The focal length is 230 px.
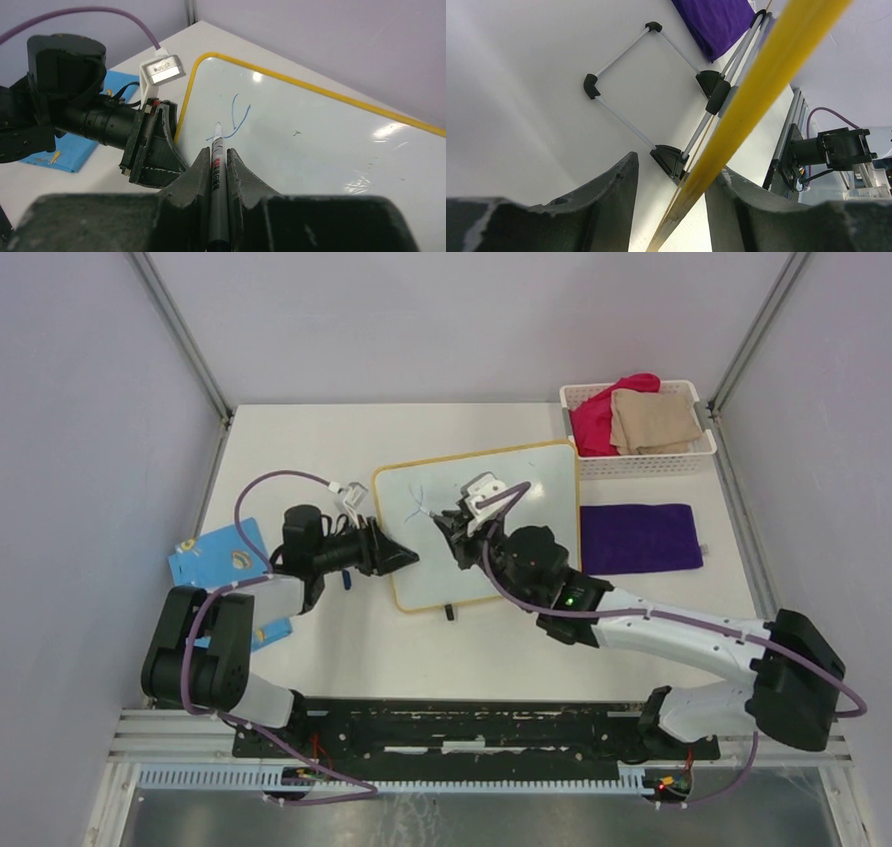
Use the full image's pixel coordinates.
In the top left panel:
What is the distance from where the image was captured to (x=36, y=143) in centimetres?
24.3

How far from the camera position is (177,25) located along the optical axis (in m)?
0.803

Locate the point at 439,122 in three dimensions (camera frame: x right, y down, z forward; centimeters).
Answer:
(49.0, -0.9, 50.8)

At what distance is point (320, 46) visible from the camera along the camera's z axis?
58.5 cm

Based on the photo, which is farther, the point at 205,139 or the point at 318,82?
the point at 318,82

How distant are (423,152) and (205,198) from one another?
0.746 feet

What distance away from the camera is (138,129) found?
261 millimetres

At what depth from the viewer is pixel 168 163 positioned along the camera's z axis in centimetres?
27.7

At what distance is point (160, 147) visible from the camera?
10.79 inches

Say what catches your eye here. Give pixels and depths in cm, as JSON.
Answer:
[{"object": "thin blue forked stroke", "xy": [243, 122], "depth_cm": 26.6}, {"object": "grey marker", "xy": [216, 178], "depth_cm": 11.2}]

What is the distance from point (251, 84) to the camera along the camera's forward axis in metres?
0.258

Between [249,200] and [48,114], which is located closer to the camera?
[249,200]

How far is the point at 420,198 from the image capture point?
0.691ft

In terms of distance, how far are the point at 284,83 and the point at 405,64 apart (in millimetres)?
416

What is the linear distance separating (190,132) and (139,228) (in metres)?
0.262

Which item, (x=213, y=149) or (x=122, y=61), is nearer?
(x=213, y=149)

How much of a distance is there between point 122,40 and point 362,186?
0.703 metres

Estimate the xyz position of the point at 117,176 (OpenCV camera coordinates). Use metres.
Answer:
(-0.197, 0.095, 0.429)
